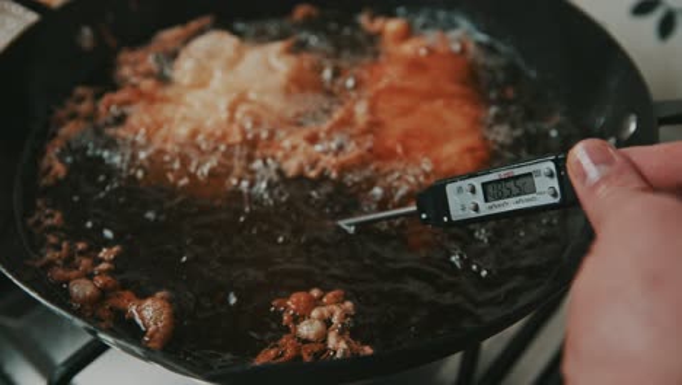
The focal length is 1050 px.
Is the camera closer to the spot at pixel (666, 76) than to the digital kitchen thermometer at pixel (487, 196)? Nope
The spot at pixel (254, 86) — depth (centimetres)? It's about 58.2 cm away.
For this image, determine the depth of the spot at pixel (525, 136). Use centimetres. It's roughly 56.0 cm from the lens.
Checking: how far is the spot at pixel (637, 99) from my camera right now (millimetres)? Maybe 520 mm.
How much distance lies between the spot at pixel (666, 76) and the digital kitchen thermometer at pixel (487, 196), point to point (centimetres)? About 22.1 cm.
